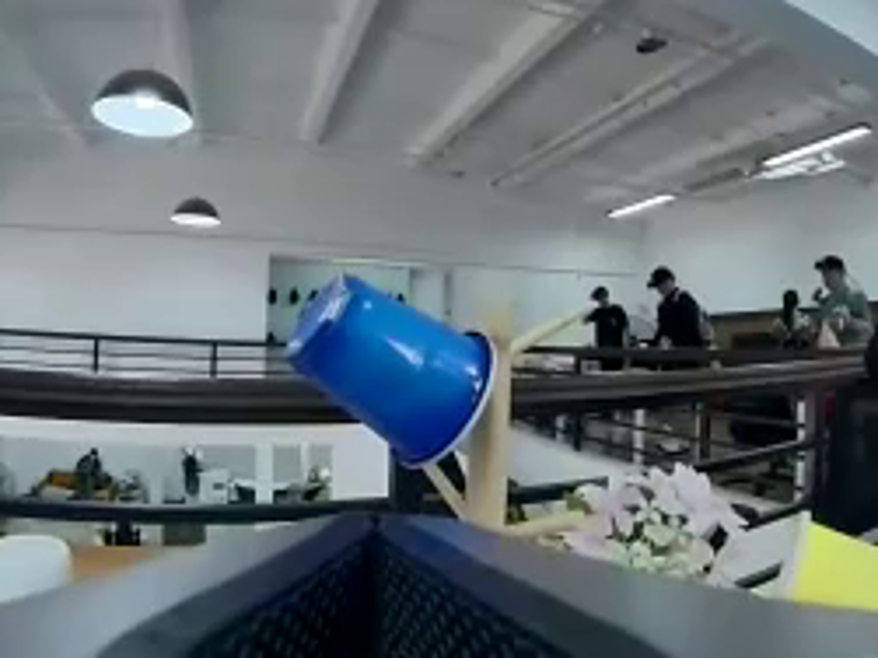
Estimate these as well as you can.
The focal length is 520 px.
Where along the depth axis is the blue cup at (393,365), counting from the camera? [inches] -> 8.4 inches.
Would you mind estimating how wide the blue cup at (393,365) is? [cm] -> 5.4 centimetres.
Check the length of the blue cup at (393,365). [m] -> 0.086 metres.
